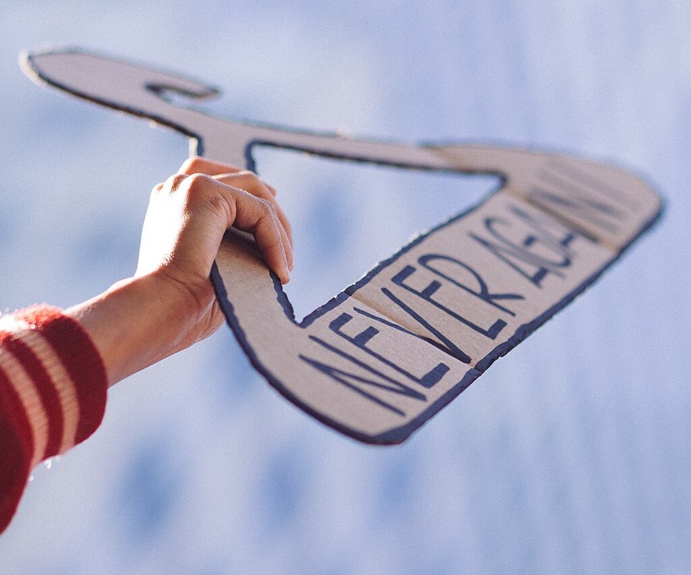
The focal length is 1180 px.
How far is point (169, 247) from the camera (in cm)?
60.3
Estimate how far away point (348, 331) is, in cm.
63.1
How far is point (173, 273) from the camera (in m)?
0.602
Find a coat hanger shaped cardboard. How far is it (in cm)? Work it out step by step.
Location: (413, 287)
Opposite edges: (27, 69), (564, 306)
Size in the image = √((564 − 27)² + (306 − 69)²) = 587 px
Physical size ≈ 37.0 cm
Distance = focal length × physical size ÷ size in the image = 1180 × 37.0 ÷ 587 = 74.4 cm
